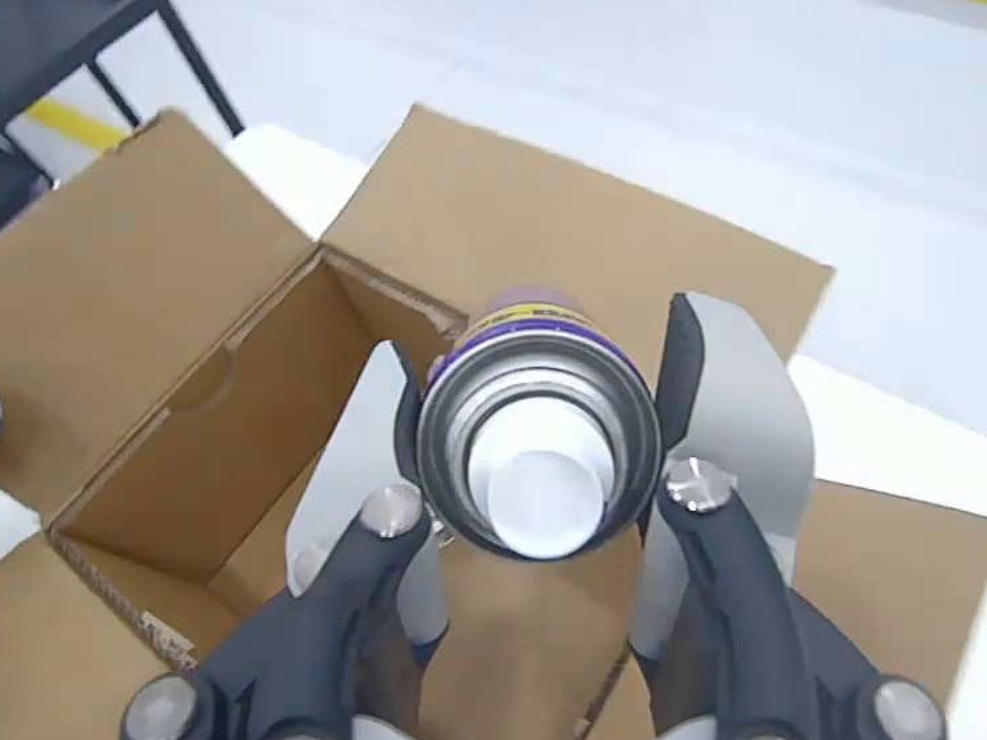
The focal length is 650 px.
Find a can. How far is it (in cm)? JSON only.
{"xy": [538, 428], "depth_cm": 9.1}
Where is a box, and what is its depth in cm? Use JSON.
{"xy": [171, 350], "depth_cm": 37.2}
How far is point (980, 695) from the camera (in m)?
0.394
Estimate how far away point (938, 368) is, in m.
1.186
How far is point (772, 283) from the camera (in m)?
0.359
